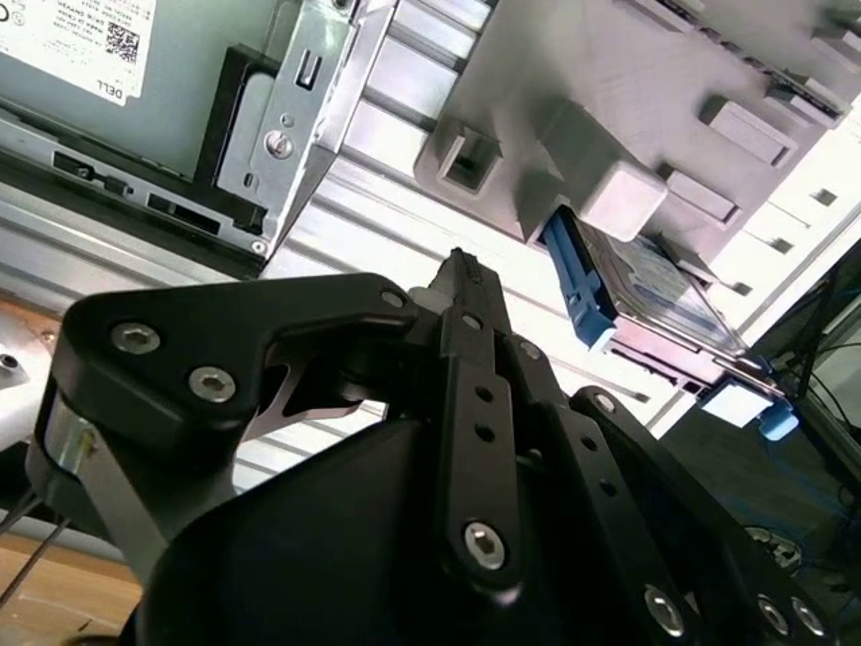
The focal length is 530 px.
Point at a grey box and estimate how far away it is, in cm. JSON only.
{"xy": [724, 115], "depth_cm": 31.3}
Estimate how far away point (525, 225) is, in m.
0.345
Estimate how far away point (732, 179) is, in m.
0.341
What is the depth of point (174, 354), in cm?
7.5
